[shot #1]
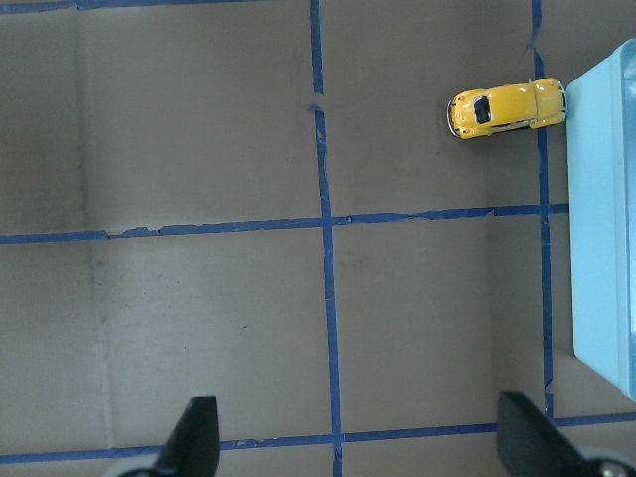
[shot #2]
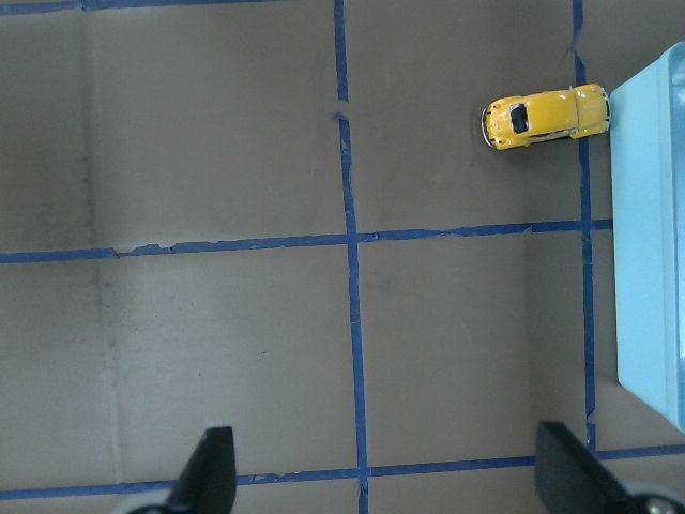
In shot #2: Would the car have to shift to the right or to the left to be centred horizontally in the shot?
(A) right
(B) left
(B)
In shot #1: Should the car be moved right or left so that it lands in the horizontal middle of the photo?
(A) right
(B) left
(B)
